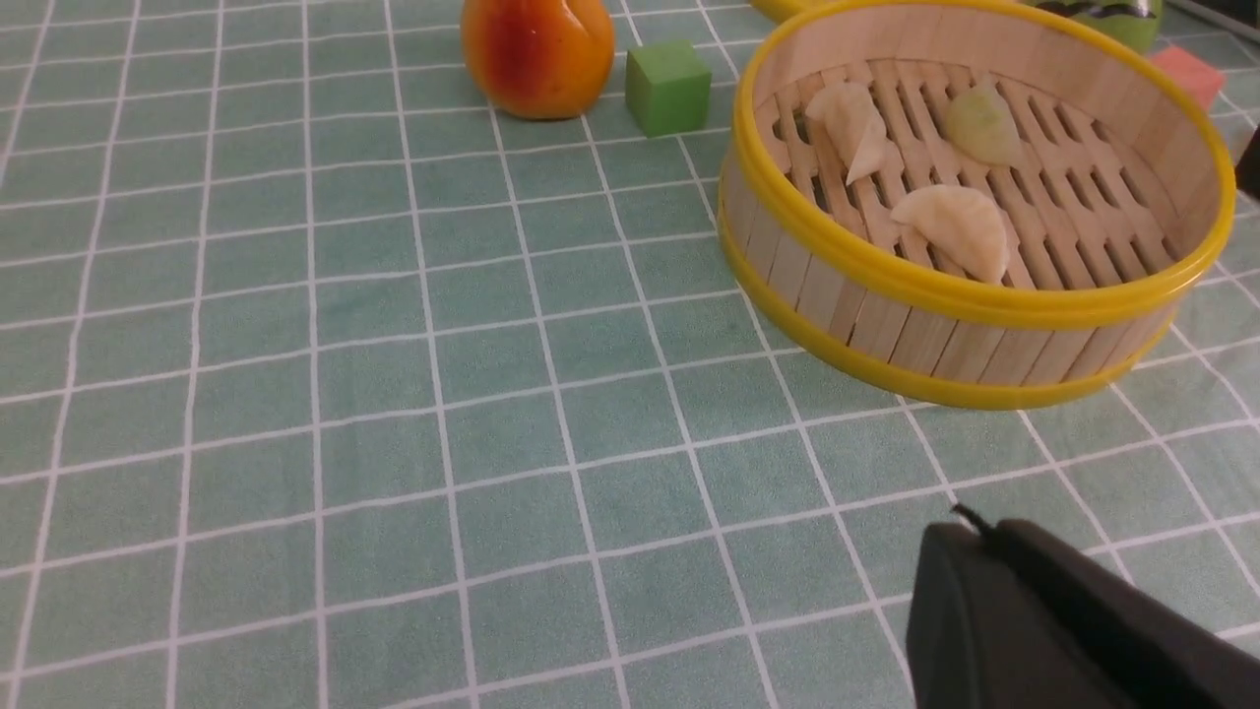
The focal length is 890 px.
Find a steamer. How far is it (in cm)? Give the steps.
Location: (975, 325)
Opposite edges: (724, 156), (1224, 248)
Size in pixels = sqrt((1224 - 724)^2 + (248 - 156)^2) = 508 px
Real size ≈ 20.5 cm
Distance from the camera = focal length * real size / size in pixels = 890 * 20.5 / 508 = 35.9 cm
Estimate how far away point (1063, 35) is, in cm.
45.2
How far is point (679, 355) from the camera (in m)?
0.386
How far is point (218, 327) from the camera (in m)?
0.384
